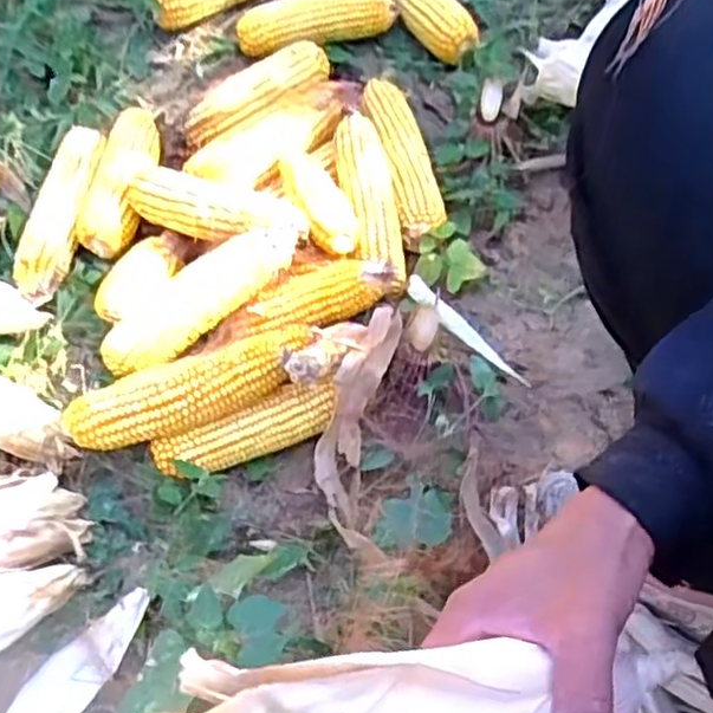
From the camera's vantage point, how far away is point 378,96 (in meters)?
0.864

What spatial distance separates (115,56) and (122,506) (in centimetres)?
57.5

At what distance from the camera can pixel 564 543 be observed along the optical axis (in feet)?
0.992

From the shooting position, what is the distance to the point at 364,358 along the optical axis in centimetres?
68.4

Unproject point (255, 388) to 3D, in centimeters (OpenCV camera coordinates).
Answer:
(-8.3, 3.2, 67.0)

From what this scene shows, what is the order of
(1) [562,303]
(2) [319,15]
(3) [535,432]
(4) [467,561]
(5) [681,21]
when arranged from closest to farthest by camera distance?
(5) [681,21] → (4) [467,561] → (3) [535,432] → (1) [562,303] → (2) [319,15]

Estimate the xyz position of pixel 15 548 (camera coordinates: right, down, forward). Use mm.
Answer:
(-274, 159, 629)

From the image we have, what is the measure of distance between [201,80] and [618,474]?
79.2cm

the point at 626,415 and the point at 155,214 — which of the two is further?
the point at 155,214

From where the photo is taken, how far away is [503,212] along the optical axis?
0.825 m

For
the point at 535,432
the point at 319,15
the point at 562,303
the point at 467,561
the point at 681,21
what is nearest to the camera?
the point at 681,21

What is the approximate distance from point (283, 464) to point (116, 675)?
0.229 m

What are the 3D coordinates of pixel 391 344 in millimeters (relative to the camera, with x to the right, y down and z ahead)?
(34, -5, 695)

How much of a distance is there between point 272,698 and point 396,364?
48.2cm

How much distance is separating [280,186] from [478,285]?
217 mm

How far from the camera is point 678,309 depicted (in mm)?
430

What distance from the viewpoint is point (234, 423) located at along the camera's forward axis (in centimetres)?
68.2

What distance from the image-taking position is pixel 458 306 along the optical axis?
30.88 inches

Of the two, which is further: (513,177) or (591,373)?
(513,177)

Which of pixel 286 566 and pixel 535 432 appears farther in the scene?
pixel 535 432

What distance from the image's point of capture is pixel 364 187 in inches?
31.28

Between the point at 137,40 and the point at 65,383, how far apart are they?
0.475 metres

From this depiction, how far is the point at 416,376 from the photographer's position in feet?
2.290
